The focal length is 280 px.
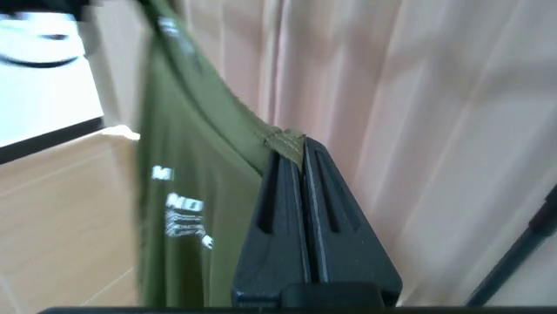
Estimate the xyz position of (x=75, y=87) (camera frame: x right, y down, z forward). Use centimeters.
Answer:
(-111.3, -38.8, 152.7)

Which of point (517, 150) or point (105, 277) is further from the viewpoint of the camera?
point (105, 277)

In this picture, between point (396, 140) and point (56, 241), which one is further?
point (56, 241)

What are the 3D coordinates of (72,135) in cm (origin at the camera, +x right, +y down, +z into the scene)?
(-116.5, -13.0, 158.0)

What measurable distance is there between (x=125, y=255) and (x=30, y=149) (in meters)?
0.984

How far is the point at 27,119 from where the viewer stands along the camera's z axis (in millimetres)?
1494

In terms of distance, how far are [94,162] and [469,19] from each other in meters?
1.587

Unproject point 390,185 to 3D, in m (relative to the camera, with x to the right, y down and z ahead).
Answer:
(0.311, 0.074, 0.786)

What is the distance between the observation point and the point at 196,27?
0.854 metres

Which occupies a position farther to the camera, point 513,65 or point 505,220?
point 505,220

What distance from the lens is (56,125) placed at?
160.8cm

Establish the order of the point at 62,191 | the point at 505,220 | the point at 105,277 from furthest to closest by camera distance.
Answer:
1. the point at 62,191
2. the point at 105,277
3. the point at 505,220

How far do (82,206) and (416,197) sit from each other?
128.3 cm

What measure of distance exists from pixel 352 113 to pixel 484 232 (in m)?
0.448

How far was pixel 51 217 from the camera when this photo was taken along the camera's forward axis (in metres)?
1.140

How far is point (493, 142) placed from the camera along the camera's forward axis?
0.601 meters

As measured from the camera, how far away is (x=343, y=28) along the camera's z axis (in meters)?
0.646

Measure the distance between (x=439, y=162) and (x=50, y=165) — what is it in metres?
1.674

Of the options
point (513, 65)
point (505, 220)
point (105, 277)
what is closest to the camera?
point (513, 65)

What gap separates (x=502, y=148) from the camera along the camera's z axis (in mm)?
599

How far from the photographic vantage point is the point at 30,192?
124.1 cm

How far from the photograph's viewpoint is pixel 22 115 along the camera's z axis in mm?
1467

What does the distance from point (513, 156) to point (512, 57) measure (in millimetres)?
210
